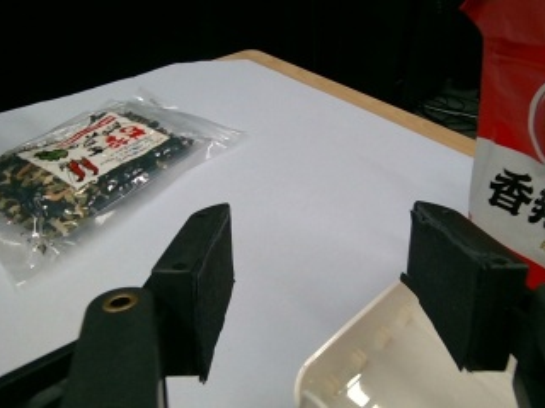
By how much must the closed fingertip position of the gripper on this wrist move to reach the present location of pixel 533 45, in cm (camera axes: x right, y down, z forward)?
(11.7, -8.7, 6.6)

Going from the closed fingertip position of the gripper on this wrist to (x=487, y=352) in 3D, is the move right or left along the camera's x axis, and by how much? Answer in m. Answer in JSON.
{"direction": "right", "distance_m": 0.029}

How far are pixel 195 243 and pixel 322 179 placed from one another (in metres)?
0.33

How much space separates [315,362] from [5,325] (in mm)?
231

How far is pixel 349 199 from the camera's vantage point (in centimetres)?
37.3

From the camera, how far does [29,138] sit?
0.47 m

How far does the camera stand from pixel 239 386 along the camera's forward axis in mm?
237

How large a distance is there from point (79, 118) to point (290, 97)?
28.2 centimetres

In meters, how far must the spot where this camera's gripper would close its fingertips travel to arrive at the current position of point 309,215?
0.25

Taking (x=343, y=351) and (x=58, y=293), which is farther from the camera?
(x=58, y=293)

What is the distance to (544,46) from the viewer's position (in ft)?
0.57

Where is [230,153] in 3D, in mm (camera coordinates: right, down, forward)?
(-48, -59, 436)

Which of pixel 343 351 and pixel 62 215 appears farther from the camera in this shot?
pixel 62 215

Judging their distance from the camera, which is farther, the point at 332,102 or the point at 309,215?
the point at 332,102

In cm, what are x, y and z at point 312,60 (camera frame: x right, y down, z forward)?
(18.3, -65.2, 166.6)

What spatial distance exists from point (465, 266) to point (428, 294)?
1.9 cm

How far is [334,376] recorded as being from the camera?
0.22 metres

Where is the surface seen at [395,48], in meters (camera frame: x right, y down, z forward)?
(0.514, -0.648, 1.508)

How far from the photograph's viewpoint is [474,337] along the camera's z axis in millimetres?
72

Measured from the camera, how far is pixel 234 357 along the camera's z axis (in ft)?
0.82

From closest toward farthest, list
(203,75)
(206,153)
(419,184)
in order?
(419,184) → (206,153) → (203,75)

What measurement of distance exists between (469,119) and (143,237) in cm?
189.8

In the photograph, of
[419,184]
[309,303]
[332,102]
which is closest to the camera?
[309,303]

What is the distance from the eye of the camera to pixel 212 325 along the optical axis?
0.08 m

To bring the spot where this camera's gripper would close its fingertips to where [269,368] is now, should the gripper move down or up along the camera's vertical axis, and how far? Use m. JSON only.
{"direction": "down", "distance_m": 0.102}

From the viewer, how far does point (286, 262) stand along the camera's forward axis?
0.31 meters

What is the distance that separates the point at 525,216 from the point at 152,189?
0.32 metres
